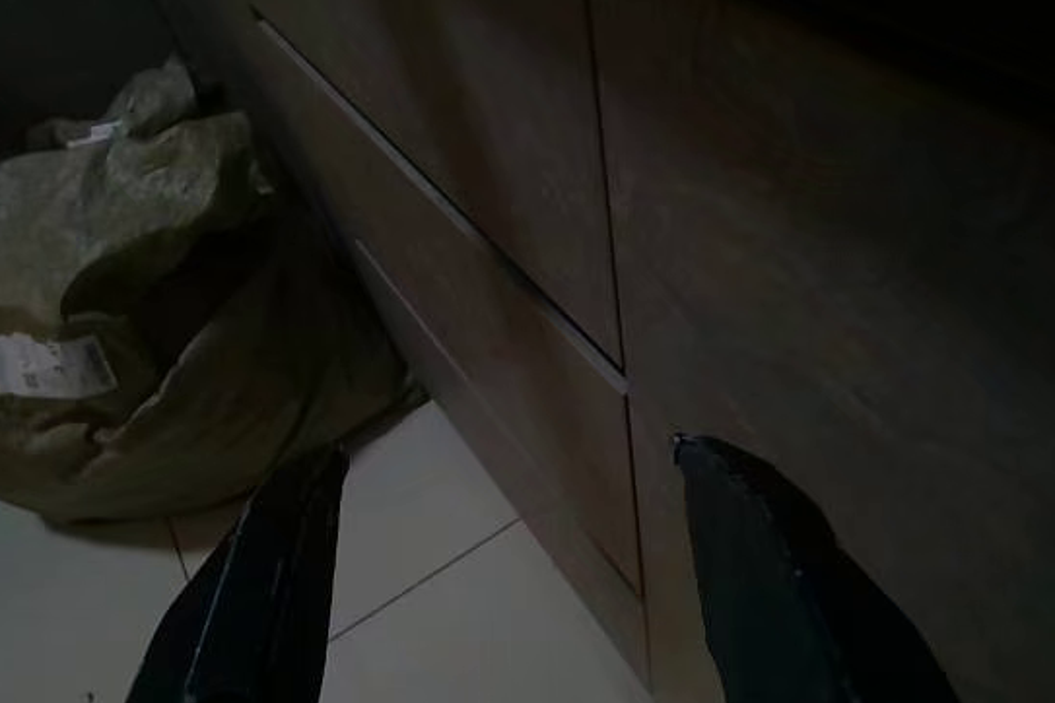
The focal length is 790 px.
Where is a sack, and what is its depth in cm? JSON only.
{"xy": [102, 325], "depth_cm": 76.1}
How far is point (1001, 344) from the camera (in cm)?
13.5
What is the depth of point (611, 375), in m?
0.334
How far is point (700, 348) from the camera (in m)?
0.242
